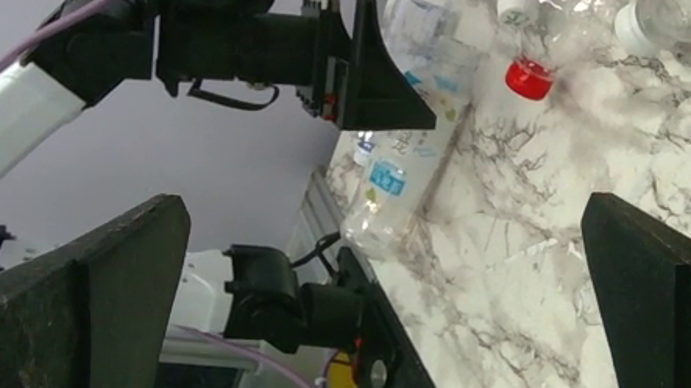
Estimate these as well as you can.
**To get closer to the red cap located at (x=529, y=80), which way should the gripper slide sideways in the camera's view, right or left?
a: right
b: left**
a: right

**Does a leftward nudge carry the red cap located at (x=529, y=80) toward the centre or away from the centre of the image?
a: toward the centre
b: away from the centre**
a: toward the centre

